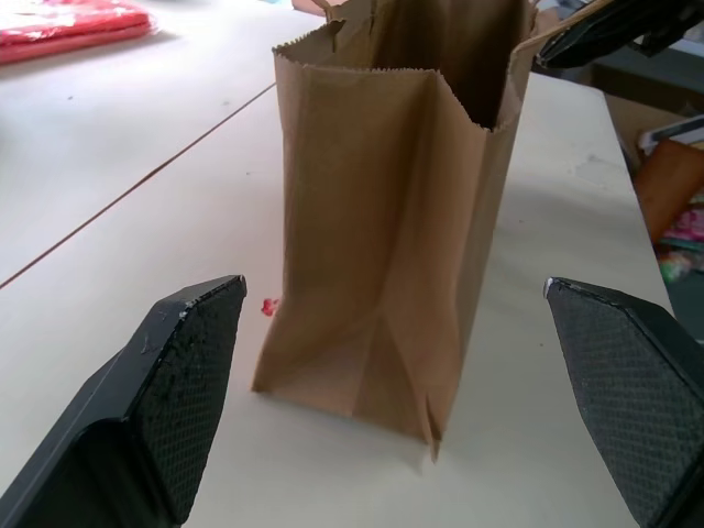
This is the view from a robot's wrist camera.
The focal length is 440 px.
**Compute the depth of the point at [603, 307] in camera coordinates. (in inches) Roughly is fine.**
Looks like 3 in.

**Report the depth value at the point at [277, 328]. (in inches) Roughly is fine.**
Approximately 7 in.

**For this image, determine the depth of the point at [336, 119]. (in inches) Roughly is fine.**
Somewhere near 4 in.

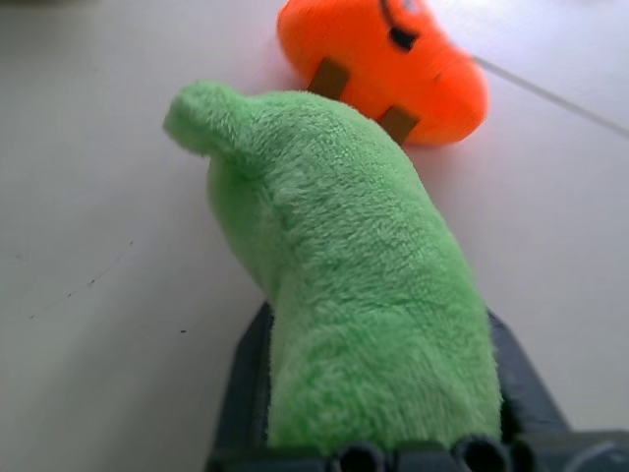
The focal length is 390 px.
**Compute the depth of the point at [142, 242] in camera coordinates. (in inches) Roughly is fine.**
Looks like 4 in.

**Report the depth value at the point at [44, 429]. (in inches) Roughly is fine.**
Approximately 3 in.

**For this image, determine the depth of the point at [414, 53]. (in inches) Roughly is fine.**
Somewhere near 5 in.

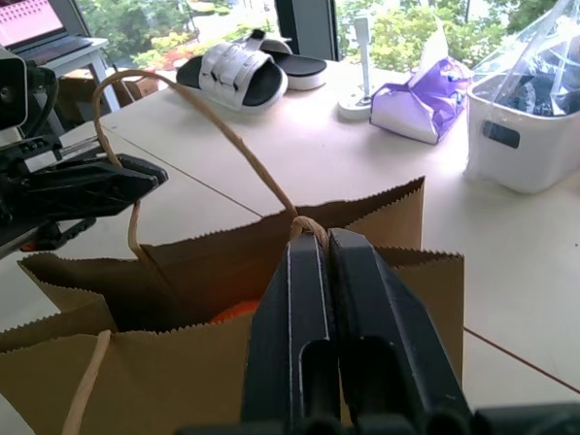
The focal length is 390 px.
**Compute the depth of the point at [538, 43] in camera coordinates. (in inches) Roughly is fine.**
Looks like 14 in.

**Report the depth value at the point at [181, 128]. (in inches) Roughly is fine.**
Approximately 25 in.

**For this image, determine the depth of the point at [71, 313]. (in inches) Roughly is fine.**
Somewhere near 7 in.

